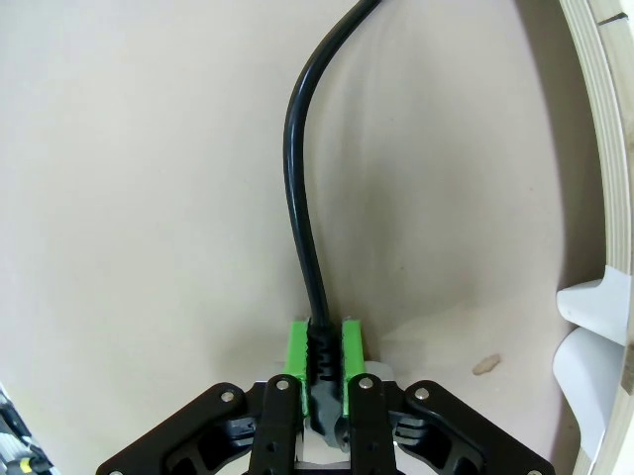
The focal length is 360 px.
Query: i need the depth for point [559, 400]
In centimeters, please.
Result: It's 16.5 centimeters away.
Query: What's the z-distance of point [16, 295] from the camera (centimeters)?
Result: 17.2 centimeters or so.
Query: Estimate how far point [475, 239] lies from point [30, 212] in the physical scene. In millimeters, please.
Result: Estimated: 234 millimeters.
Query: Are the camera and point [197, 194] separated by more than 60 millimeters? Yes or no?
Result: yes
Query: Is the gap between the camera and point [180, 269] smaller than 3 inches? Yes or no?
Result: no
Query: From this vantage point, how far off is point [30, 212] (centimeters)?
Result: About 15.8 centimeters from the camera.
